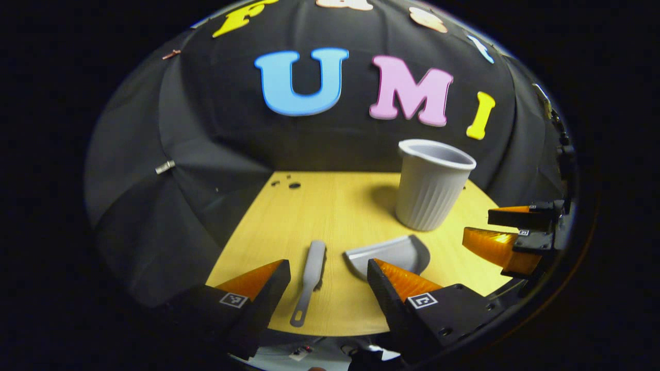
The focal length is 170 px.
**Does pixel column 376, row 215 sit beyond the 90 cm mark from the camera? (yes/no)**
No.

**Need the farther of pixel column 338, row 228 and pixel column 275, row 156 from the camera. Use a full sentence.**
Comparing pixel column 275, row 156 and pixel column 338, row 228, the more distant object is pixel column 275, row 156.

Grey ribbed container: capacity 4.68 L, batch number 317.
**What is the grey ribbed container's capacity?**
4.68 L

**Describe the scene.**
A fisheye view shows a light wood tabletop holding a grey ribbed bin, a grey dustpan-like piece and a slim grey tool with a handle. Black fabric hangs behind it, decorated with colourful letters including U, M and I. Black gripper parts with orange fingers reach in from the bottom and the right.

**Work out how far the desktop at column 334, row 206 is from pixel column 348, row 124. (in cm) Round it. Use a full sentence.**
The actual distance between the desktop at column 334, row 206 and pixel column 348, row 124 is close to 28 cm.

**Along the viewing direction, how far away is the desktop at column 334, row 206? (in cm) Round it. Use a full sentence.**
The z-distance from the camera to the desktop at column 334, row 206 is 45 cm.

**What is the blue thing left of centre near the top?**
A letter U

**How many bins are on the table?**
There is one bin on the table.

